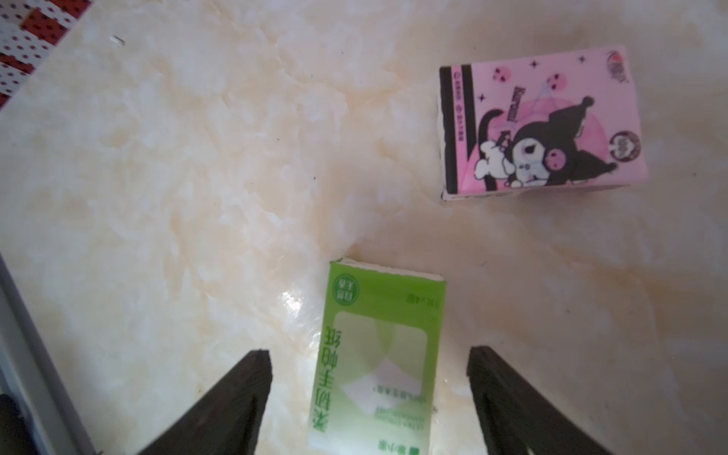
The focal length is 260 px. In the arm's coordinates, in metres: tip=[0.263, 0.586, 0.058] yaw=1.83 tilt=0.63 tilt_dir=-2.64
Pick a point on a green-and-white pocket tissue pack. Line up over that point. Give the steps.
Green-and-white pocket tissue pack: at (378, 355)
Spot straight below the gripper: (370, 361)
Error right in the picture ~ 0.003 m
Error up in the picture ~ 0.002 m
Picture right, in the arm's axes = (cos(yaw), sin(yaw)) = (cos(1.83), sin(1.83)) = (-0.256, 0.967)
Picture up, in the arm's axes = (-sin(yaw), cos(yaw)) = (-0.967, -0.256)
Move = error right * picture right + error up * picture up = 0.003 * (-0.256, 0.967) + 0.002 * (-0.967, -0.256) = (-0.003, 0.002) m
Target = tip + move = (0.263, 0.586) + (-0.003, 0.002) = (0.260, 0.588) m
Distance to move = sqrt((-0.003)**2 + 0.002**2) = 0.004 m
Already lined up (within 0.02 m)? 0.004 < 0.02, so yes
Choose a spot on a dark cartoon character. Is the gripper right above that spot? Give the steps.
Dark cartoon character: at (539, 126)
Spot straight below the gripper: (370, 361)
Error right in the picture ~ 0.069 m
Error up in the picture ~ 0.088 m
Picture right, in the arm's axes = (cos(yaw), sin(yaw)) = (cos(1.83), sin(1.83)) = (-0.256, 0.967)
Picture up, in the arm's axes = (-sin(yaw), cos(yaw)) = (-0.967, -0.256)
Move = error right * picture right + error up * picture up = 0.069 * (-0.256, 0.967) + 0.088 * (-0.967, -0.256) = (-0.103, 0.044) m
Target = tip + move = (0.263, 0.586) + (-0.103, 0.044) = (0.160, 0.630) m
Distance to move = sqrt((-0.103)**2 + 0.044**2) = 0.112 m
Lined up (within 0.02 m)? 0.112 >= 0.02, so no
